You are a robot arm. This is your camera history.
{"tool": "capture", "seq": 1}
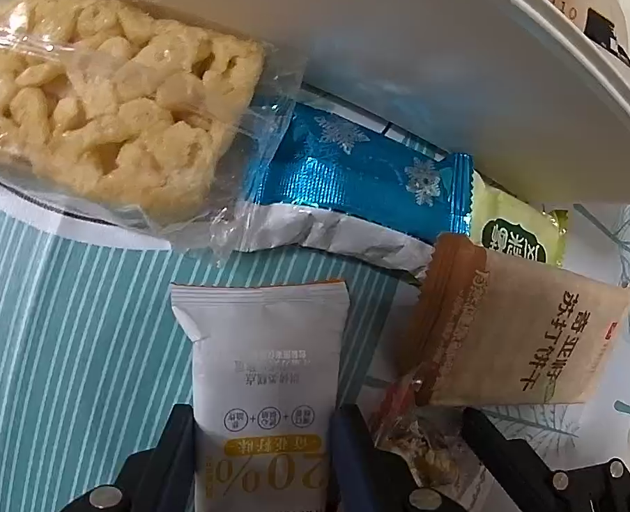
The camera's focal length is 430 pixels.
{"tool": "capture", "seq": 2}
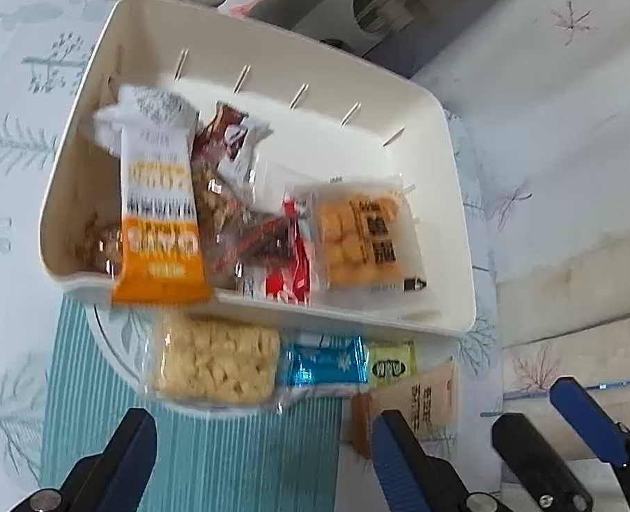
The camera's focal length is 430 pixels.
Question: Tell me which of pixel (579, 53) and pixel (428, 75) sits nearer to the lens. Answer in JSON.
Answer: {"value": "pixel (579, 53)"}

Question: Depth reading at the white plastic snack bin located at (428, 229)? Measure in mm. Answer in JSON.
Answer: {"value_mm": 402}

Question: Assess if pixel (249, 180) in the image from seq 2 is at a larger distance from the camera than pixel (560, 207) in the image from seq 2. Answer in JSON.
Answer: {"value": false}

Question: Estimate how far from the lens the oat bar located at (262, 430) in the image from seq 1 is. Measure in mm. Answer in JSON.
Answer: {"value_mm": 110}

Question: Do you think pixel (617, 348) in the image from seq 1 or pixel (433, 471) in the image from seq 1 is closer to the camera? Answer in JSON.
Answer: {"value": "pixel (433, 471) in the image from seq 1"}

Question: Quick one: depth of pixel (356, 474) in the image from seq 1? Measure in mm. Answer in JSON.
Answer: {"value_mm": 85}

